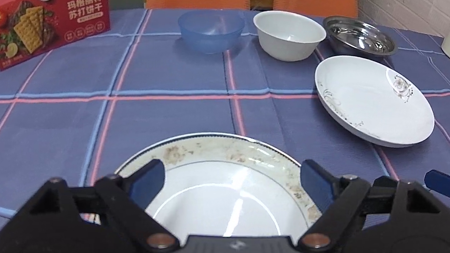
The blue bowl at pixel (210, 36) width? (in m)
0.087 m
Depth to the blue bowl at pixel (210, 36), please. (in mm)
351 mm
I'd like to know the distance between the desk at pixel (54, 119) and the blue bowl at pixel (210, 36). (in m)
0.229 m
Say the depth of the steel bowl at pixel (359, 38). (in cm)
45.0 cm
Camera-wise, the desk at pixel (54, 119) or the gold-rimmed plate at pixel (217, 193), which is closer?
The gold-rimmed plate
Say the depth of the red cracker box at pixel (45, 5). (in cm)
31.0 cm
